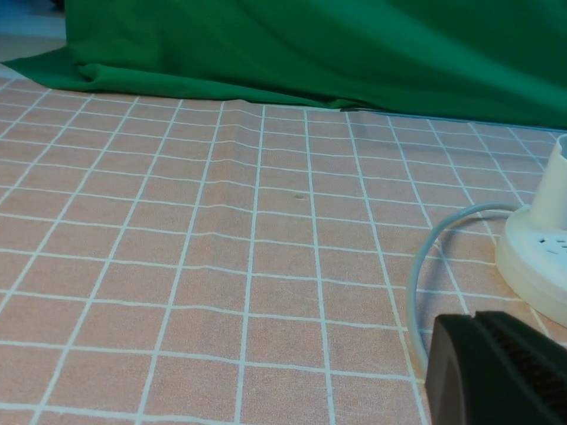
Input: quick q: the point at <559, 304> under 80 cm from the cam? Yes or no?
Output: Yes
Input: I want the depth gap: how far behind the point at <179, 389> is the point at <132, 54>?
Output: 33.8 cm
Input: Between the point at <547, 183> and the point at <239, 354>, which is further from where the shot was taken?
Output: The point at <547, 183>
